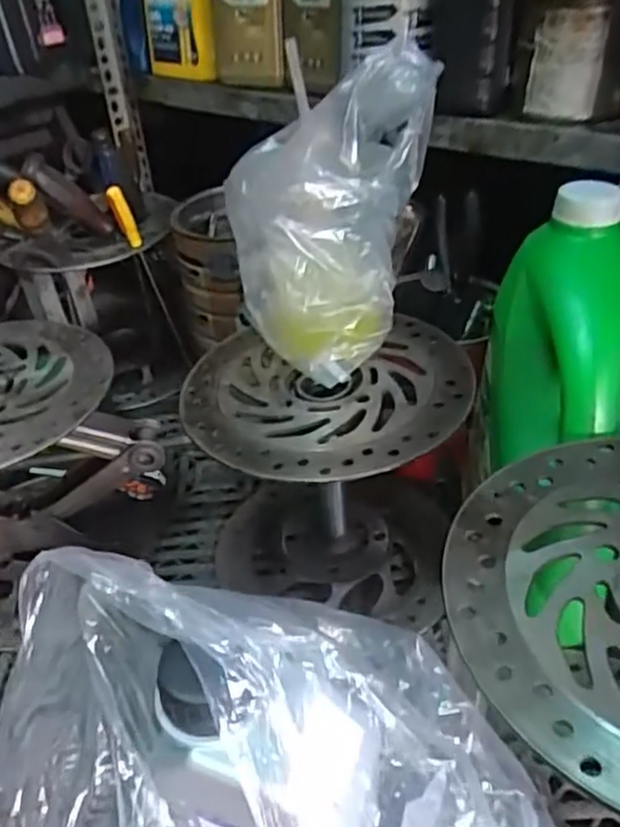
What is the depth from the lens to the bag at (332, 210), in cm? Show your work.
Edge pixels: (402, 32), (329, 388)
Actual span parallel to the image plane ≈ 25.9 cm
Apparent span = sqrt((402 - 329)^2 + (388 - 32)^2) = 363 px
Focal length ≈ 710 px
Depth = focal length * actual span / apparent span = 710 * 25.9 / 363 = 50.7 cm
